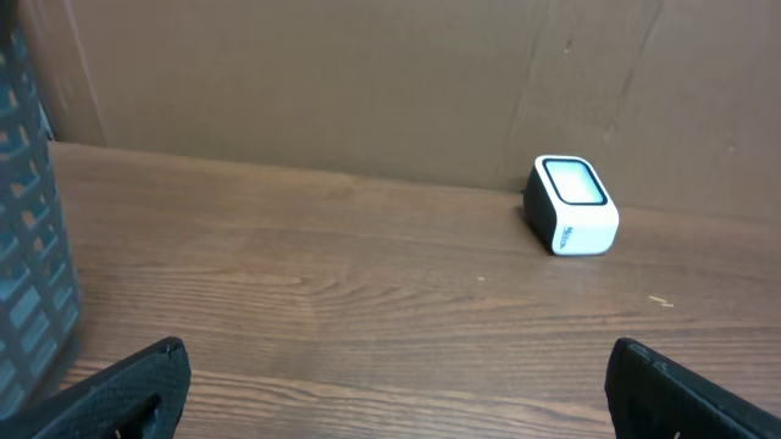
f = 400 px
Prompt: So how far away from us is the grey basket near (39, 288) in this picture in inches?
Response: 9.8

Prompt: what sideways move puts the gripper in line with the grey basket near (39, 288) in inches?
Response: left: 8.8

